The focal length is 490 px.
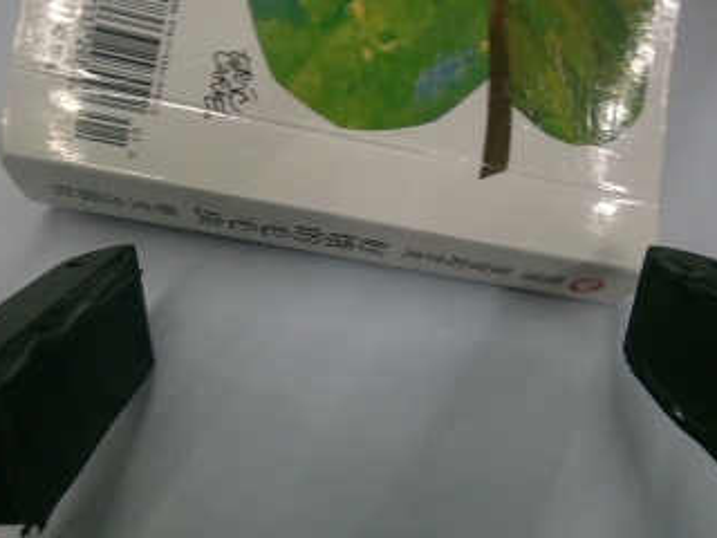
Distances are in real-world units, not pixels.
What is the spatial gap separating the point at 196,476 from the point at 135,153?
0.194ft

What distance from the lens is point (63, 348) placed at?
6.3 cm

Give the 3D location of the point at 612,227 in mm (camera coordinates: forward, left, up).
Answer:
(94, -49, 8)

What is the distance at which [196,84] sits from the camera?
3.54 inches

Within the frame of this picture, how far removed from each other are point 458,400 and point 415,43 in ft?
0.23

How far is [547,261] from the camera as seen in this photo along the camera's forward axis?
0.10m

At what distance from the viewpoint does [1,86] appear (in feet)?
0.38

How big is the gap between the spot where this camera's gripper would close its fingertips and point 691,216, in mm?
79

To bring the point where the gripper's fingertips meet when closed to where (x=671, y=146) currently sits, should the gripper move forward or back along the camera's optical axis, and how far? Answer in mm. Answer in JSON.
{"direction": "forward", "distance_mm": 23}

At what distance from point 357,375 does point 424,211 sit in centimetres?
3.5

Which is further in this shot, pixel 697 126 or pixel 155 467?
pixel 697 126

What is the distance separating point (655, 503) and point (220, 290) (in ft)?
0.32

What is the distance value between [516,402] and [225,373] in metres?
0.06

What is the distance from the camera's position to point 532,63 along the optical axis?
9.9cm

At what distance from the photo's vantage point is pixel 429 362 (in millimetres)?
100

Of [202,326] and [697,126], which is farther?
[697,126]

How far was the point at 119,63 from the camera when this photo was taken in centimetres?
8.8

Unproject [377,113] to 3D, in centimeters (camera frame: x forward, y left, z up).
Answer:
(9.4, -0.4, 3.0)

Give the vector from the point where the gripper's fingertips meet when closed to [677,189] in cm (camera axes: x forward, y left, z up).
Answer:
(1.6, -7.5, 2.3)

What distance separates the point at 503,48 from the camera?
0.10m

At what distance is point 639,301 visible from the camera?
7.9 centimetres

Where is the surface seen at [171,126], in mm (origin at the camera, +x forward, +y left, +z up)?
(89, 34, 26)

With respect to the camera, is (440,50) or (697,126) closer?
(440,50)

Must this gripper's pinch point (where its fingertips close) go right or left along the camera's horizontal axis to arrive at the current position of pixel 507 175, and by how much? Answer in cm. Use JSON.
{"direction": "right", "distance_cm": 2.0}

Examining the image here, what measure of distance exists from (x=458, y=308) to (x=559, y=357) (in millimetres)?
24
